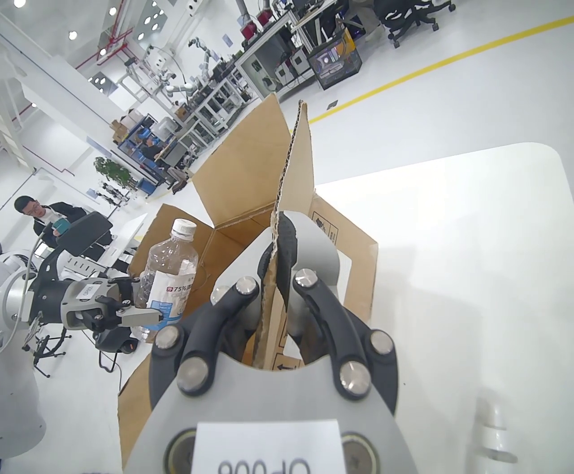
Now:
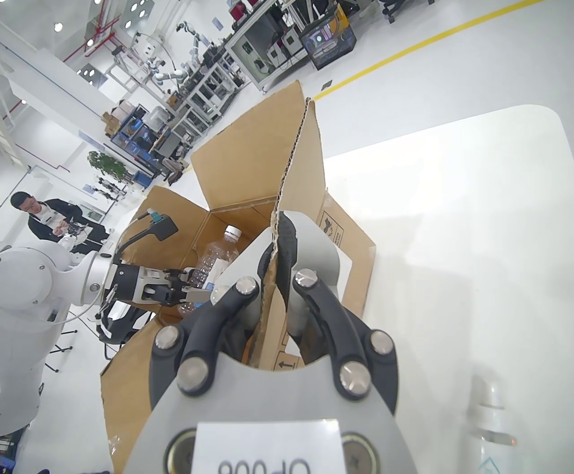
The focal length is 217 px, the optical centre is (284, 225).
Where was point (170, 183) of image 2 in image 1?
[174, 191]
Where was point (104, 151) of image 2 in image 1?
[110, 157]
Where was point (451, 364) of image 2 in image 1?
[457, 387]
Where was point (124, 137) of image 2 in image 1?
[131, 144]
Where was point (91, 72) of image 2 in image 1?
[102, 80]
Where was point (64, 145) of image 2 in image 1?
[71, 149]
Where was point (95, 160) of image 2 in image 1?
[101, 165]
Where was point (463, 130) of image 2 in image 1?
[468, 163]
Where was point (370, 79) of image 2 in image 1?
[374, 101]
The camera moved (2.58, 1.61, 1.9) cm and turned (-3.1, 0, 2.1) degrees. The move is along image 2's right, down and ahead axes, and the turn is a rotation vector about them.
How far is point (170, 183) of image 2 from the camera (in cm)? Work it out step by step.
Match in image 1: (174, 191)
Lens distortion: small
Without the rotation = (174, 191) rotated by (3.1, 0, -2.1) degrees = (172, 183)
Parallax in x = 172 - 170 = 2 px, too small to triangulate
Depth by eye ≈ 420.4 cm
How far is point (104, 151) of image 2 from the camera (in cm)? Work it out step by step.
Match in image 1: (110, 157)
Lens distortion: too large to triangulate
Depth by eye ≈ 526.5 cm
